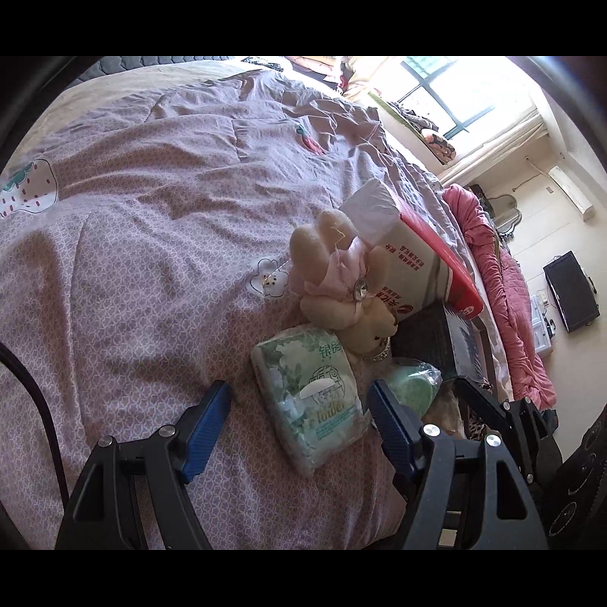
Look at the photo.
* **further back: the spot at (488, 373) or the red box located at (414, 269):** the spot at (488, 373)
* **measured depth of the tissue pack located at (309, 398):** 0.116 meters
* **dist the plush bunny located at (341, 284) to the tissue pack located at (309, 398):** 0.064 meters
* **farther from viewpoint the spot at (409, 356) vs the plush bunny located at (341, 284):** the spot at (409, 356)
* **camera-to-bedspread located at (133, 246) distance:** 0.097 meters
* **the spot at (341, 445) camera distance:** 0.118 meters
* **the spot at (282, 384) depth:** 0.111 meters
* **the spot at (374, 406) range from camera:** 0.103 meters
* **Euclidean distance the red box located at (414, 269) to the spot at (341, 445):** 0.132 meters
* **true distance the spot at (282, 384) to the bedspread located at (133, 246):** 0.109 meters
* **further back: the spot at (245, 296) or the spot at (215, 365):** the spot at (245, 296)
